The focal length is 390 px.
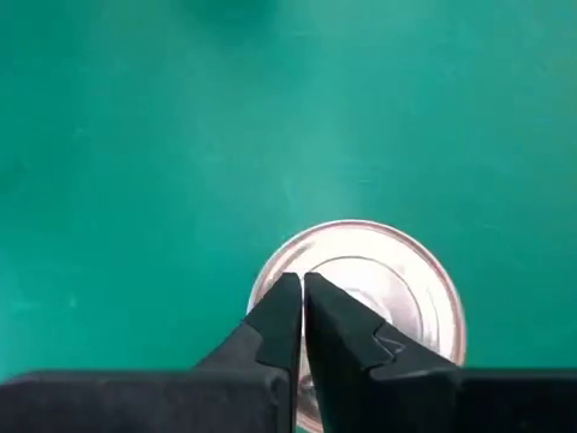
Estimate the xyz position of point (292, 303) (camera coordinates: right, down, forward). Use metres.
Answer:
(0.001, 0.019, 0.083)

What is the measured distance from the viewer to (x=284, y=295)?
0.088 metres

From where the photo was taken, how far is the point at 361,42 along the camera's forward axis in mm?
234

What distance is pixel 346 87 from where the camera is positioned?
0.742 ft

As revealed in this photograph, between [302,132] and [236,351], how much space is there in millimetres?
171

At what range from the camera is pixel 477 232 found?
0.210m

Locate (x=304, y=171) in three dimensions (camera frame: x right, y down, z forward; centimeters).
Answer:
(0.8, -2.4, 21.2)

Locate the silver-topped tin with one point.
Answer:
[361, 295]

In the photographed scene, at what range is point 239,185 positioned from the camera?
0.209 m

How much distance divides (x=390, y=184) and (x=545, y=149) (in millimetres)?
91

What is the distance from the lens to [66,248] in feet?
0.640

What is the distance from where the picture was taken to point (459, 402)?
36 millimetres

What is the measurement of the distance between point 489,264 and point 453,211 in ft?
0.106

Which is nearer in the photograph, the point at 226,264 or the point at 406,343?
the point at 406,343

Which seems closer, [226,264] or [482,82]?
[226,264]

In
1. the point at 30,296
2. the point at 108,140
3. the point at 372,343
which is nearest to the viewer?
the point at 372,343

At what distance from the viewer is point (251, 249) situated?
7.91 inches

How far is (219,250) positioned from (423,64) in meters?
0.160
